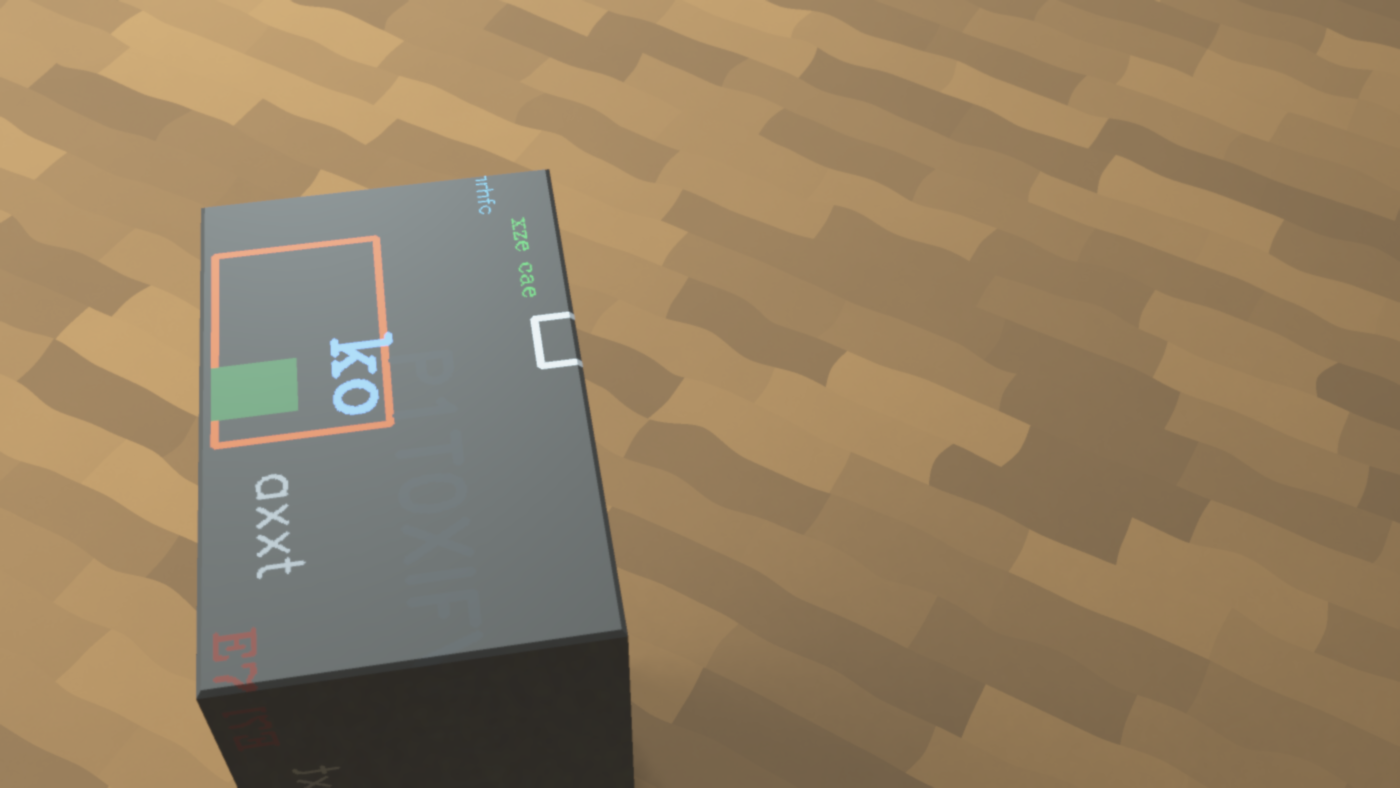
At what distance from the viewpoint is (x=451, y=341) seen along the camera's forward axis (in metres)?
0.258

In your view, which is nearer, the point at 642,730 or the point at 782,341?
the point at 642,730

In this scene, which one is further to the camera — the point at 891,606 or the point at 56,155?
the point at 56,155

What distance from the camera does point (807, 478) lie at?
1.474ft

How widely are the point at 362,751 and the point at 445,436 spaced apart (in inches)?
1.82

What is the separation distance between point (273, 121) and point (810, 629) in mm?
243

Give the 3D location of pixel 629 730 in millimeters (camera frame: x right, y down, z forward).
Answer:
(-10, 50, 249)

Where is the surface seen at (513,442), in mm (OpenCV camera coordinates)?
(-27, 7, 246)

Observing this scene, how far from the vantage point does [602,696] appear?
0.239 meters

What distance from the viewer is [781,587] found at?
1.405ft

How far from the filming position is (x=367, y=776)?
0.246 m

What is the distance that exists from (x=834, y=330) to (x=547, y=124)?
0.396 ft

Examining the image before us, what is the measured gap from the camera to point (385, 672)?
224 mm

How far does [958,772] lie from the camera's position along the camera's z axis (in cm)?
39.8

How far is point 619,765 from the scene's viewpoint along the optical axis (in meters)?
0.257

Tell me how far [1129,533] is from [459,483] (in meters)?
0.248

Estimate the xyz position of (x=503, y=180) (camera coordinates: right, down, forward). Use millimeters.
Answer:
(-32, -35, 279)

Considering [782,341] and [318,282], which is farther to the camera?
[782,341]

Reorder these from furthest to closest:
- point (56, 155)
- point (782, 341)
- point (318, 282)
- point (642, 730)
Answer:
point (56, 155), point (782, 341), point (642, 730), point (318, 282)

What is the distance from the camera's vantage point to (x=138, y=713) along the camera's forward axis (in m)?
0.404

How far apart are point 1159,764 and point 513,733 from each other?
211mm

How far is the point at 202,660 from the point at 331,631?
17mm

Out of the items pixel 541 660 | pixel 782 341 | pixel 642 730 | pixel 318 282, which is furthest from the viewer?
pixel 782 341
